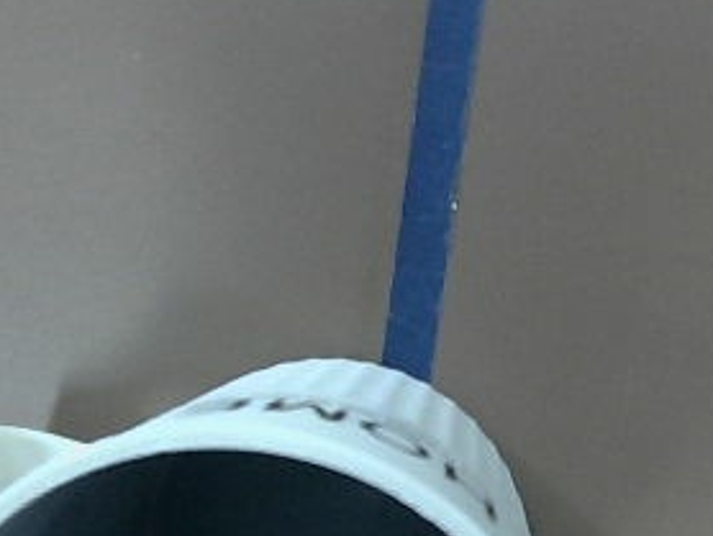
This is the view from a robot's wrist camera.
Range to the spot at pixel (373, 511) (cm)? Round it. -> 23
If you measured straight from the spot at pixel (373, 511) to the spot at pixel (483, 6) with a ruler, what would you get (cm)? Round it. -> 10
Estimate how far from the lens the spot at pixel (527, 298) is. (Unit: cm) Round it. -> 23
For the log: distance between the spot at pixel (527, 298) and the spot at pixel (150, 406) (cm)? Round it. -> 8
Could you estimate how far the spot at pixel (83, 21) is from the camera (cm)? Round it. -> 23
